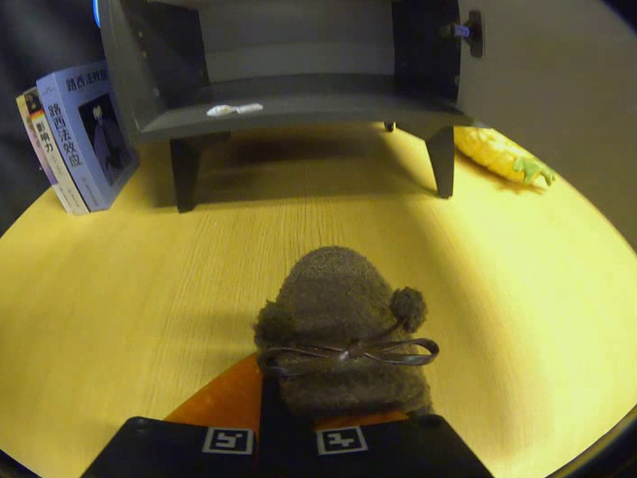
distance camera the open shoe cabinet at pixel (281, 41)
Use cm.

Approx. 39.9 cm.

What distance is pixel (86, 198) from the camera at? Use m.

Approx. 0.334 m.

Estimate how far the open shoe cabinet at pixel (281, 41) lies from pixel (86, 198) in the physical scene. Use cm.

Approx. 43.7 cm.

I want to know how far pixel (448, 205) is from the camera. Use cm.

Approx. 34.6 cm.

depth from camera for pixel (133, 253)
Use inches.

Approx. 11.1 in.

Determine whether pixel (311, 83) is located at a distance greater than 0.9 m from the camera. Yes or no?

No.

